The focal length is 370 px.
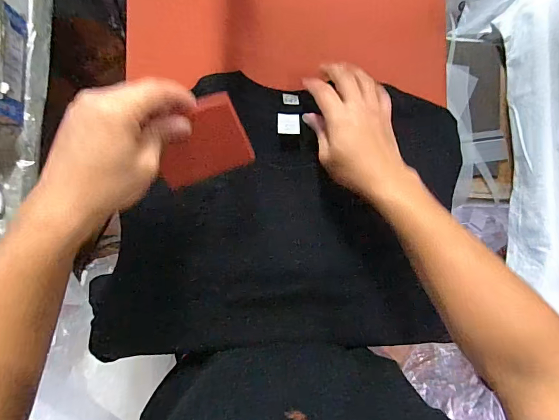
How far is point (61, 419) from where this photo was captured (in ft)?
1.93

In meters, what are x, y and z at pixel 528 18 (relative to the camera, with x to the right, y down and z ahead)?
(0.378, -0.291, 0.538)

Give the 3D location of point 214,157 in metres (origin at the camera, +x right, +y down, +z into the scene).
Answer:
(-0.064, -0.052, 0.373)

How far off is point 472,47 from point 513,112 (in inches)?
9.86

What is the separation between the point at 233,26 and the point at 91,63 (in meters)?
0.52

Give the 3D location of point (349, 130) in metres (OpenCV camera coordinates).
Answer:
(0.072, -0.081, 0.375)

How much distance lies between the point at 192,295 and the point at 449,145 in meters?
0.40

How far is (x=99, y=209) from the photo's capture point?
0.29 meters

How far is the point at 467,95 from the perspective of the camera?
23.05 inches

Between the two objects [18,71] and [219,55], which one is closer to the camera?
[219,55]

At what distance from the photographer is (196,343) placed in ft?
1.52

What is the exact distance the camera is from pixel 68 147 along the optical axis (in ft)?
0.90

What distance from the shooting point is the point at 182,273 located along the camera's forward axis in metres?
0.47

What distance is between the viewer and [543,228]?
50.7cm

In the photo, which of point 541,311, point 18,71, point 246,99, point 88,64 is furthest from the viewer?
point 88,64

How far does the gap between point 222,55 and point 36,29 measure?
0.34 metres

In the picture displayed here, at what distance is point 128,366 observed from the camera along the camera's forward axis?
78.5 cm

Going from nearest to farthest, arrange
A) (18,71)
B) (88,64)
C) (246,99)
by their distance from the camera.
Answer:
(246,99)
(18,71)
(88,64)

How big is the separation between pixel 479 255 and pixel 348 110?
190mm

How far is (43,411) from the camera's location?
0.59m

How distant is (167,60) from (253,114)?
0.12 meters

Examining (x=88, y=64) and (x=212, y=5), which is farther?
(x=88, y=64)

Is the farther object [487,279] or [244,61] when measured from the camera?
[244,61]
